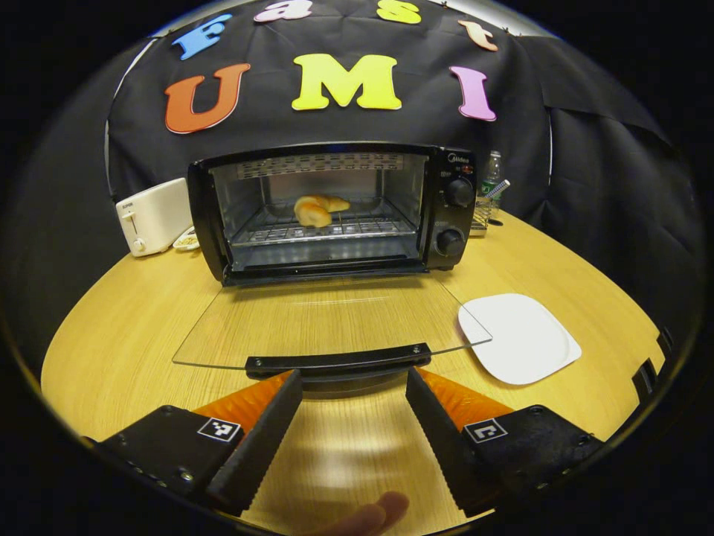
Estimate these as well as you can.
**How far into the scene is the point at (334, 310), counting from the camera (inches)? Reply in plain English.**
In this image, the depth of the point at (334, 310) is roughly 10.5 inches.

**I'd like the distance from the camera to the point at (278, 321). Give it in inches. Reply in plain English.**
Relative to the camera, the point at (278, 321) sits at a depth of 9.8 inches.

**Find which of the point at (515, 212) and the point at (338, 371) lies farther from the camera. Reply in plain English.**
Of the point at (515, 212) and the point at (338, 371), the camera is farther from the point at (515, 212).

**Find the distance between the point at (327, 230) and the camera. Give it in inches. Reply in plain English.**
The distance from the camera to the point at (327, 230) is 12.7 inches.

**Does the point at (394, 128) fall at a range of less than 10 inches from the camera? Reply YES or NO.**
NO

